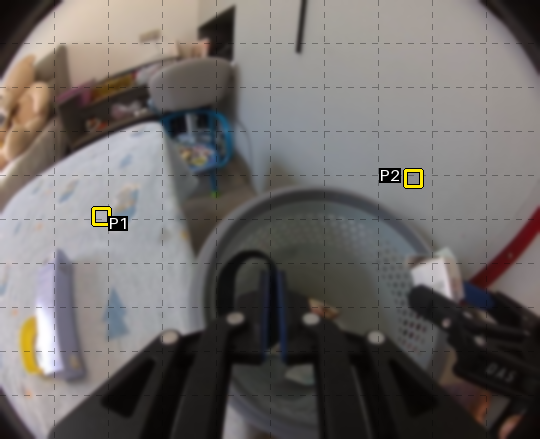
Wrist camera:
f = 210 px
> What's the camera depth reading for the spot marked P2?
25.3 cm.
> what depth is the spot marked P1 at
22.3 cm.
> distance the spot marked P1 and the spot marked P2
46.0 cm.
